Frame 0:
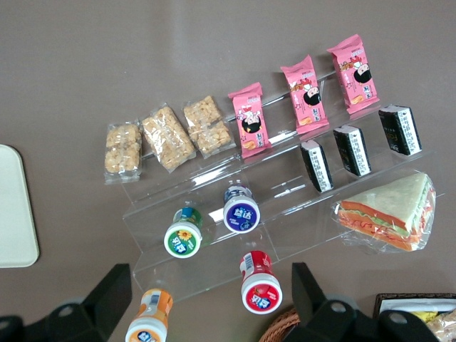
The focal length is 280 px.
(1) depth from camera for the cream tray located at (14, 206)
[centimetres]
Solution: approx. 56.3 cm
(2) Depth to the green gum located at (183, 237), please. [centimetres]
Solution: approx. 40.9 cm
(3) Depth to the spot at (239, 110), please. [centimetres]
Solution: approx. 46.9 cm
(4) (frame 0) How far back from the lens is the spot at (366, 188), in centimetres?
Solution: approx. 42.9 cm
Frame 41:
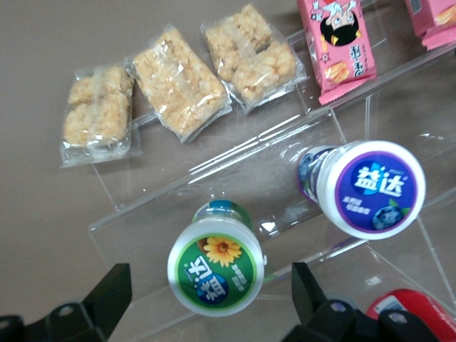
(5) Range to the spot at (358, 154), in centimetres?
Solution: approx. 14.6 cm
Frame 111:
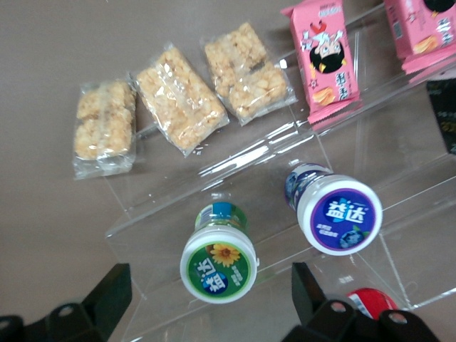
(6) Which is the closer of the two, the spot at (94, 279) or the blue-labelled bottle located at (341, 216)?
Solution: the blue-labelled bottle located at (341, 216)
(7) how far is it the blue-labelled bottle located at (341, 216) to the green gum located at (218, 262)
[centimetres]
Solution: approx. 8.8 cm
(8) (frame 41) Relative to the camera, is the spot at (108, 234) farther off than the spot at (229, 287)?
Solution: yes
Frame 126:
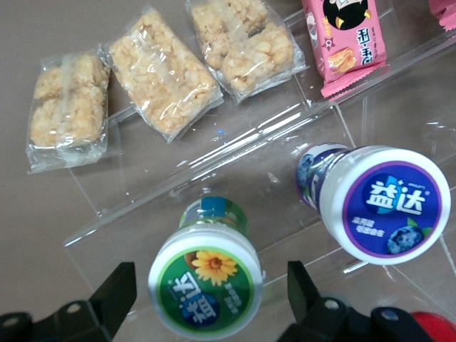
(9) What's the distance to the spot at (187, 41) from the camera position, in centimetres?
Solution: approx. 27.3 cm
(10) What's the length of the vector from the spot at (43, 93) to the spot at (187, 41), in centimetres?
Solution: approx. 14.2 cm
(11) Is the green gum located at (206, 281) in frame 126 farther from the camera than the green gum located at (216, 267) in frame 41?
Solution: no
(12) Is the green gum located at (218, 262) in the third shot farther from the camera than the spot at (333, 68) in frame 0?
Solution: no
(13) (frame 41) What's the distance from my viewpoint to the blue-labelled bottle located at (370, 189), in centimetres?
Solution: approx. 14.6 cm
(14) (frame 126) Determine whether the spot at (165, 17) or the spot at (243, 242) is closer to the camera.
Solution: the spot at (243, 242)
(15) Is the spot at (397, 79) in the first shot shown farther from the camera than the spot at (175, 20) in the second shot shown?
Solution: yes
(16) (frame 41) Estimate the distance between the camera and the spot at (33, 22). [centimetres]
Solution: approx. 31.0 cm
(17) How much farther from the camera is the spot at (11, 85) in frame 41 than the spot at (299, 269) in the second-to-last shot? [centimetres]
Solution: 18.9 cm
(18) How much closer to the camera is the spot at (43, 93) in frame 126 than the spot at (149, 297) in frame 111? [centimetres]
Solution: 11.8 cm
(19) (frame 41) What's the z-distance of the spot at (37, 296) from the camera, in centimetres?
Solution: approx. 33.2 cm
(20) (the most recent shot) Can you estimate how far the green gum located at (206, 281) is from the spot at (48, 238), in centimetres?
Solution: approx. 26.0 cm
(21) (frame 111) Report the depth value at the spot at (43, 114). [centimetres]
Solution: approx. 34.1 cm
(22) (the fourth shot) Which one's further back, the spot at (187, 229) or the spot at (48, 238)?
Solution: the spot at (48, 238)
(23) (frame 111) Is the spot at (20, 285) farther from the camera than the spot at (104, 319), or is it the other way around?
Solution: the spot at (20, 285)
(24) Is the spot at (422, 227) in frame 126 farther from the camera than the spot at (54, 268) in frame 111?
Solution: no
